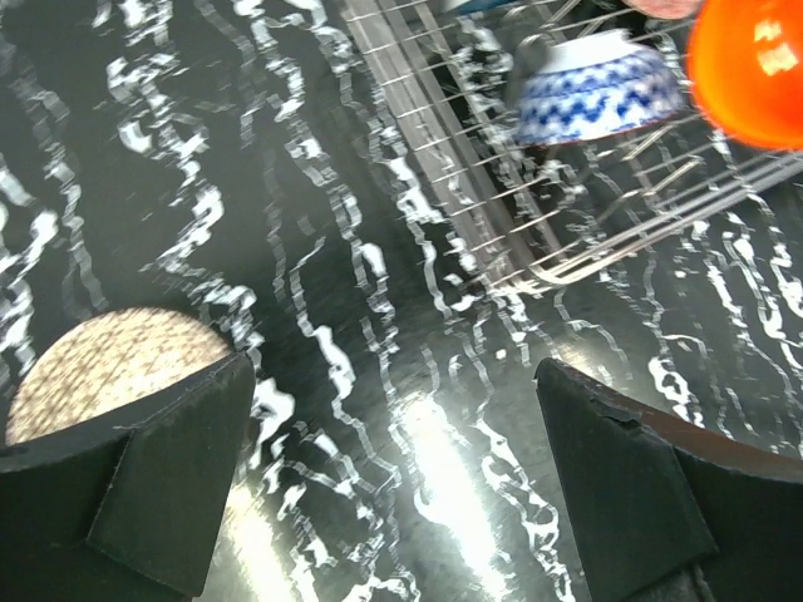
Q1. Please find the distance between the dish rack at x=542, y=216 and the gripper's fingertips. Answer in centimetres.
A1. approx 30.3 centimetres

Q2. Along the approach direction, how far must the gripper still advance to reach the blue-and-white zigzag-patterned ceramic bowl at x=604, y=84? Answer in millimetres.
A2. 226 millimetres along the approach axis.

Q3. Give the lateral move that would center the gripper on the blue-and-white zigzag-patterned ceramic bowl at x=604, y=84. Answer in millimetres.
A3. 128 millimetres right, roughly.

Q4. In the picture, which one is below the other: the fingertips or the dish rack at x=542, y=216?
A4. In the picture, the fingertips are below the dish rack at x=542, y=216.

